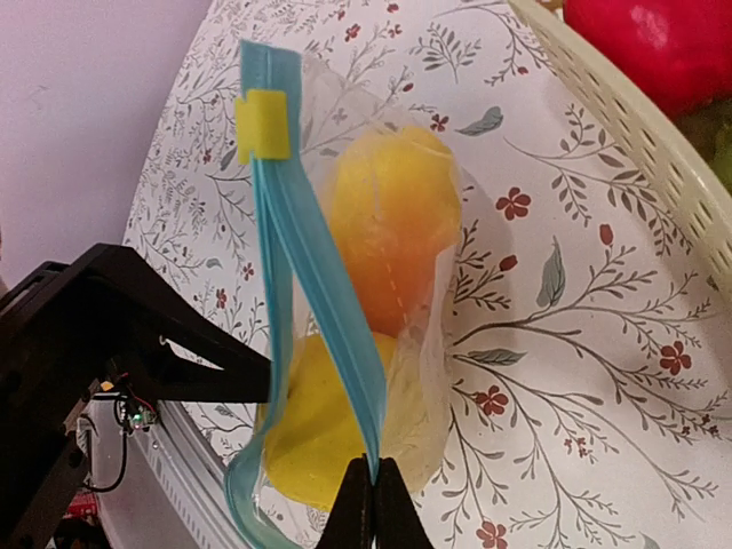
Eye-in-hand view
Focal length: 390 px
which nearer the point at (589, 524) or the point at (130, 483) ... point at (589, 524)
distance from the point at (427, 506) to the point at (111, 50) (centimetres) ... 70.0
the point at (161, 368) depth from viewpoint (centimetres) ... 14.4
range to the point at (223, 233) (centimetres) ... 33.9
